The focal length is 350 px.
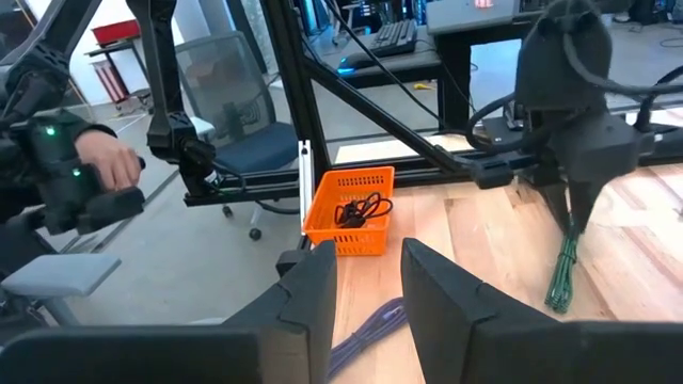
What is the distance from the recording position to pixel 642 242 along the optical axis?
397mm

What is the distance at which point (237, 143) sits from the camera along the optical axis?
80.52 inches

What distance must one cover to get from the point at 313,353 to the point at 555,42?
27.6 cm

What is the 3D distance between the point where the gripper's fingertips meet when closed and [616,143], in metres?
0.264

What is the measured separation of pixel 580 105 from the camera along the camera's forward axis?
0.876 feet

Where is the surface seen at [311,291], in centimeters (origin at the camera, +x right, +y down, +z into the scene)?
(-0.6, 2.0, 6.9)

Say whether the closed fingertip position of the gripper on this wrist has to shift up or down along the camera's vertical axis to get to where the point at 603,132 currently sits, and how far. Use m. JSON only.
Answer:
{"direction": "up", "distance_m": 0.067}

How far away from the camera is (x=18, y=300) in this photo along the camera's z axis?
0.651 meters

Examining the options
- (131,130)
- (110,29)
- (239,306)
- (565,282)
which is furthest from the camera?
(110,29)

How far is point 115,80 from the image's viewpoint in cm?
523.0

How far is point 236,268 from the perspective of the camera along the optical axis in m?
1.776

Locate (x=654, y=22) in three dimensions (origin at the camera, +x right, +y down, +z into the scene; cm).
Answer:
(352.2, -190.9, 382.3)

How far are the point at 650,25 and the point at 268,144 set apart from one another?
4.619m

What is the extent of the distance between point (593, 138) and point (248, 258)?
5.692ft

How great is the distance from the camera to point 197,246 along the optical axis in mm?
2005

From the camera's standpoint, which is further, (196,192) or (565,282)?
(196,192)

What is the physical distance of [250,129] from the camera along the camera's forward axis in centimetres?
213.0

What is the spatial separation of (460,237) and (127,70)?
6120 millimetres

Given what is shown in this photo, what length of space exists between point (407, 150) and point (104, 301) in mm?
1840

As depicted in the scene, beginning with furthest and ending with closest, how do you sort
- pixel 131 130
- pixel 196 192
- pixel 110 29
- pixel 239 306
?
pixel 110 29
pixel 131 130
pixel 239 306
pixel 196 192

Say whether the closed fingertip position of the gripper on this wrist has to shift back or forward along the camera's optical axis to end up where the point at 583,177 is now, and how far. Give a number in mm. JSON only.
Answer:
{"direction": "forward", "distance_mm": 181}

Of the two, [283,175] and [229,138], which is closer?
[283,175]

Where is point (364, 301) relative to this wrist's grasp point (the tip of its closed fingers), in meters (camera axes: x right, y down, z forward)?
(0.020, 0.108, 0.298)

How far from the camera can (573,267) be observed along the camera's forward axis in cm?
38.8

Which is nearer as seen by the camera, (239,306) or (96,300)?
(239,306)

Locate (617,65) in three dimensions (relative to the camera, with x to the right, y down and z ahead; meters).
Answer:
(2.532, -1.169, 3.105)

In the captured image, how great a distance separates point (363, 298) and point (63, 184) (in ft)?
1.254
